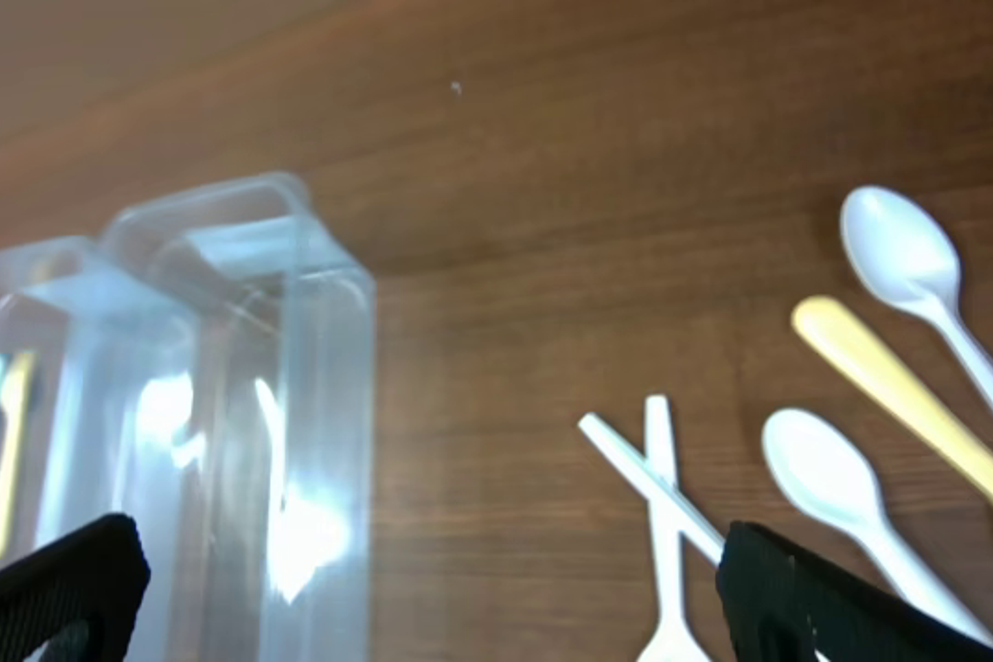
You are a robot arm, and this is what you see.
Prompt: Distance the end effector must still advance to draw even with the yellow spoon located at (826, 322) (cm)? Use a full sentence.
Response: The forward offset of the yellow spoon located at (826, 322) from the gripper's fingertips along the gripper's pointing direction is 17.9cm.

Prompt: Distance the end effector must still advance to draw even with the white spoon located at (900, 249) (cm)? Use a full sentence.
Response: The forward offset of the white spoon located at (900, 249) from the gripper's fingertips along the gripper's pointing direction is 18.5cm.

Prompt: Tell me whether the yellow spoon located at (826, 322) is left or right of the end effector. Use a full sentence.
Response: The yellow spoon located at (826, 322) is positioned to the gripper's right.

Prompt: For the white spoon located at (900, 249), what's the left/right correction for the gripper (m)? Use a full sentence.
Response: The left-right offset of the white spoon located at (900, 249) with respect to the end effector is 0.209m right.

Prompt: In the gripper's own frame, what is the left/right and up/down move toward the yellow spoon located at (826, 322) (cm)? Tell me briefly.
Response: You'd move 18.1cm right and 3.9cm down.

